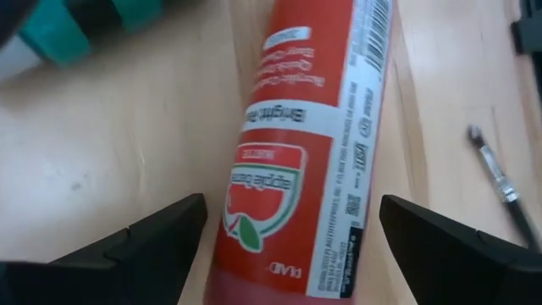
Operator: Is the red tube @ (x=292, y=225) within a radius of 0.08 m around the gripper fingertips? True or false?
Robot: true
